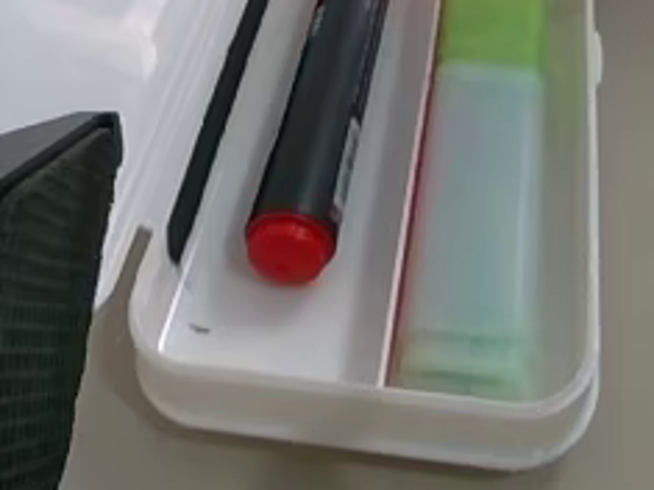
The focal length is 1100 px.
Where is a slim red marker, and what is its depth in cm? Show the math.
Position in the image: (321, 90)
Opposite edges: (293, 87), (367, 103)
Size in the image = √((367 - 293)² + (103 - 87)²) = 76 px
Real size ≈ 1.7 cm
Depth = focal length · real size / size in the image = 1100 · 1.7 / 76 = 24.6 cm
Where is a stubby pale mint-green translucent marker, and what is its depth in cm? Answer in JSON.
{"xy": [480, 174], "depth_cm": 23.5}
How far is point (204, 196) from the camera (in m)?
0.236
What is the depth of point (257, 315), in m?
0.213
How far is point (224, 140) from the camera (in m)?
0.248
